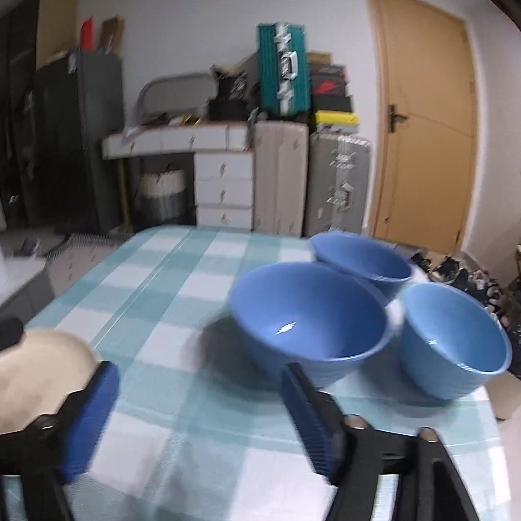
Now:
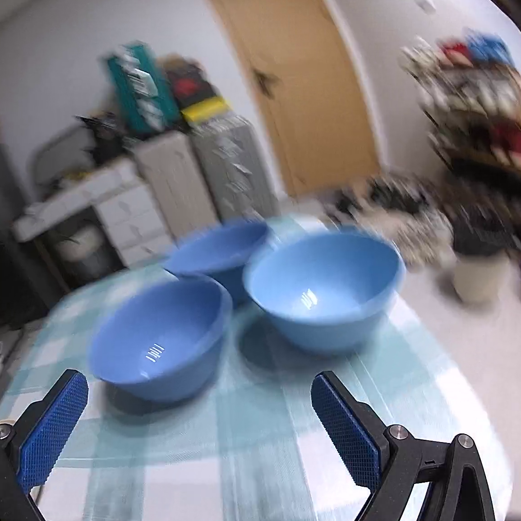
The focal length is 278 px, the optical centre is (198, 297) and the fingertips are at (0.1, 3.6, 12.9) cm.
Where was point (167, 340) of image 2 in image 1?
[301, 323]
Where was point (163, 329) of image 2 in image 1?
[304, 312]
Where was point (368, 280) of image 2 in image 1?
[473, 352]
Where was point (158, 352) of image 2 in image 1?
[289, 332]
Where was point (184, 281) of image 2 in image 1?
[345, 274]
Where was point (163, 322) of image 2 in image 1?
[308, 305]
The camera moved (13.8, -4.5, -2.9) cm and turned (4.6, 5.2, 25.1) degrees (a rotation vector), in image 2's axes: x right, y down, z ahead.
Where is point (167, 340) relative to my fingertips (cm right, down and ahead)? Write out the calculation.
Match in image 1: (301, 323)
Lens distortion: small
Corrected for the turn = (301, 323) rotated by (-4.6, -5.2, -25.1) degrees = (280, 304)
Shift in x = 280 − 167 = 113 px
Pixels from centre = 280 − 198 = 82 px
Depth = (focal length × move right − pixels from centre × move ahead) / shift = (278 × 13.8 − 82 × (-2.9)) / 113 = (3836.4 − (-237.8)) / 113 = 4074.2 / 113 = 36.1 cm
Right of the camera = (x − centre x) × depth / focal length = (167 − 198) × 36.1 / 278 = -4.0 cm
Down from the camera = (y − centre y) × depth / focal length = (340 − 297) × 36.1 / 278 = 5.6 cm
From the fingertips = (right, down, depth) − fingertips = (-4.0, 5.6, 36.1) − (0.1, 3.6, 12.9) = (-4.1, 2.0, 23.2) cm
Between the fingers? no
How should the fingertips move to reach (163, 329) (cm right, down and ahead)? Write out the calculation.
Match in image 1: (304, 312)
Lens distortion: small
Corrected for the turn = (304, 312) rotated by (-4.6, -5.2, -25.1) degrees = (278, 293)
Shift in x = 278 − 163 = 115 px
Pixels from centre = 278 − 198 = 80 px
Depth = (focal length × move right − pixels from centre × move ahead) / shift = (278 × 13.8 − 80 × (-2.9)) / 115 = (3836.4 − (-232)) / 115 = 4068.4 / 115 = 35.4 cm
Right of the camera ≈ -4.6 cm
Down from the camera ≈ 4.2 cm
From the fingertips = (right, down, depth) − fingertips = (-4.6, 4.2, 35.4) − (0.1, 3.6, 12.9) = (-4.7, 0.6, 22.5) cm
Between the fingers? no
